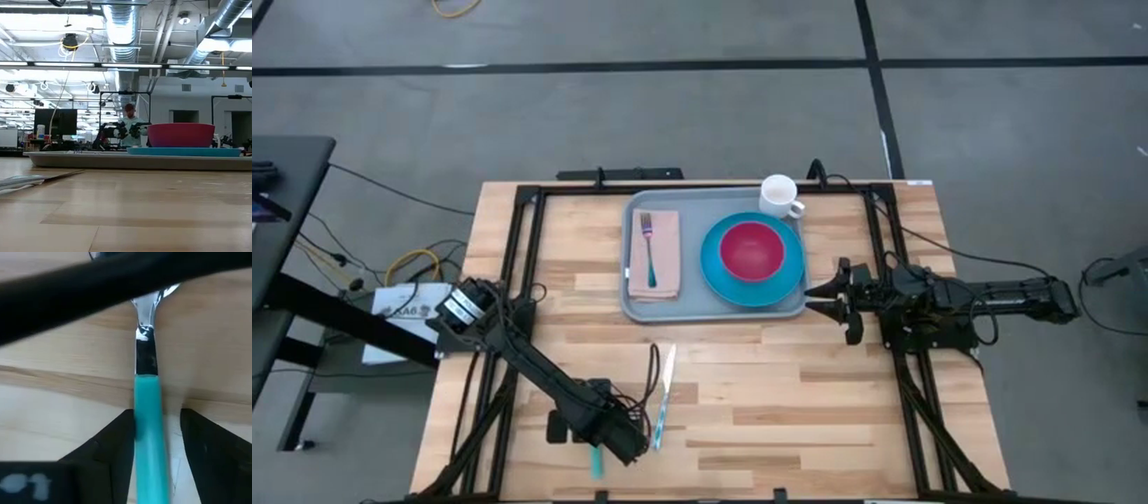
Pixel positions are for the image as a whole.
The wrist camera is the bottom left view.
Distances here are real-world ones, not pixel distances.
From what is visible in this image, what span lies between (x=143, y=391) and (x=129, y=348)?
2.1 cm

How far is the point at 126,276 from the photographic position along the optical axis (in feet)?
0.28

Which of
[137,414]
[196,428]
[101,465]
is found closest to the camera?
[101,465]

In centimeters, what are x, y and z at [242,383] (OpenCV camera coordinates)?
(5.5, 0.3, 10.2)

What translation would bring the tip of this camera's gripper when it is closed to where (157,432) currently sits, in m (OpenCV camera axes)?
(-0.002, 0.007, 0.003)

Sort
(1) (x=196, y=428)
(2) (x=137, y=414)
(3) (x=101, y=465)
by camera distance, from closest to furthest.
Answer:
(3) (x=101, y=465) → (1) (x=196, y=428) → (2) (x=137, y=414)

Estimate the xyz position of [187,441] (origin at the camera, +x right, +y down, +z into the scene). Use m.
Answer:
(0.027, 0.027, 0.096)

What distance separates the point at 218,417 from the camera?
114 millimetres

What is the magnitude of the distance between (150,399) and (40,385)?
0.199 ft

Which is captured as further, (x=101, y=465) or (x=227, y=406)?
(x=227, y=406)

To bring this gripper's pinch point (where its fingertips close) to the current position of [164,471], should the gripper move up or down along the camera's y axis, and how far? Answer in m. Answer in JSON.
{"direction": "down", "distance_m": 0.030}

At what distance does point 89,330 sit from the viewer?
10.4cm

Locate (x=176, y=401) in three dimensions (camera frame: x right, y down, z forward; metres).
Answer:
(0.026, 0.012, 0.114)

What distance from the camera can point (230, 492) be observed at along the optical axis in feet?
0.20

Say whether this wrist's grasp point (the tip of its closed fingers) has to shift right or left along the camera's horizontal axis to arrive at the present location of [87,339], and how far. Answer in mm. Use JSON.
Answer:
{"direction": "left", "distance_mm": 35}

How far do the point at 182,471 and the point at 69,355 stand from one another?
96mm

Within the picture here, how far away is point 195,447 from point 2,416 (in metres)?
0.12

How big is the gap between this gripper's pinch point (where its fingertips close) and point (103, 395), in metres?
0.03

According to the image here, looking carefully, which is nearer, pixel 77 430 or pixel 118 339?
pixel 118 339

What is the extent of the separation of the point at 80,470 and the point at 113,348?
0.245ft

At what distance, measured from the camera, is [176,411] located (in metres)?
0.12

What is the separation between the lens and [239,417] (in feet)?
0.36

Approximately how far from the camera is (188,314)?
9.2 cm

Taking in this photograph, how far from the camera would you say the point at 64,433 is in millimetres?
139

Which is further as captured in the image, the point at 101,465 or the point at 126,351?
the point at 126,351

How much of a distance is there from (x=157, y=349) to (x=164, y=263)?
3.5 cm

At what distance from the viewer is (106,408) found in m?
0.12
